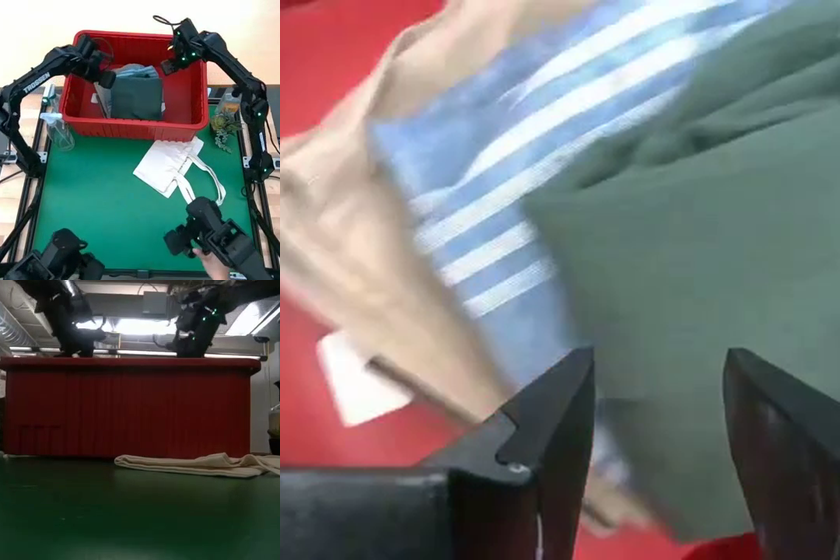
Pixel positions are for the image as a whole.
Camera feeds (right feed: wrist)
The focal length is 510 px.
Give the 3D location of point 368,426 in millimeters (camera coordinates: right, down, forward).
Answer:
(-103, 79, 277)

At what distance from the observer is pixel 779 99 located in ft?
0.680

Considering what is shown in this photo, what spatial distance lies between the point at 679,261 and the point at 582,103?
0.078 m

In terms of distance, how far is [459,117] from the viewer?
0.747 ft

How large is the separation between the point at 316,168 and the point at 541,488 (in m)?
0.205

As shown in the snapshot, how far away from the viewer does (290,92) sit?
28.7cm

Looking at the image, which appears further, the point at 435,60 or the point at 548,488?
the point at 435,60

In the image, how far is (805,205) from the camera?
0.628ft

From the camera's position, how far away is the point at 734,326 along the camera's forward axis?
0.201 m

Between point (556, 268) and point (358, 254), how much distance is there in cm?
9.7

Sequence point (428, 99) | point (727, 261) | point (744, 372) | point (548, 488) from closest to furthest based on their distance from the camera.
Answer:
point (548, 488) < point (744, 372) < point (727, 261) < point (428, 99)

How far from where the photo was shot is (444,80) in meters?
0.248

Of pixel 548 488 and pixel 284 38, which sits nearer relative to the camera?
pixel 548 488

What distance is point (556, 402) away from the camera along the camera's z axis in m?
0.078

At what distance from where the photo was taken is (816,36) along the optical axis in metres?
0.208

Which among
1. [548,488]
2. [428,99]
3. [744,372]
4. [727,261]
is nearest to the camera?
[548,488]

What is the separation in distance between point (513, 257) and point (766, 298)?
4.13 inches

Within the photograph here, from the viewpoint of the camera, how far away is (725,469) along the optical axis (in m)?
0.214

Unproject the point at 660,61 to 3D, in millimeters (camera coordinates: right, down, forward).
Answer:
(43, -93, 213)

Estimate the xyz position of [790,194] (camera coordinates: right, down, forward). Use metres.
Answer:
(0.091, -0.034, 0.191)

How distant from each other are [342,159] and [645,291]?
14.4 cm

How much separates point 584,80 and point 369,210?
11.3 centimetres

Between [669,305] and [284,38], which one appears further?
[284,38]
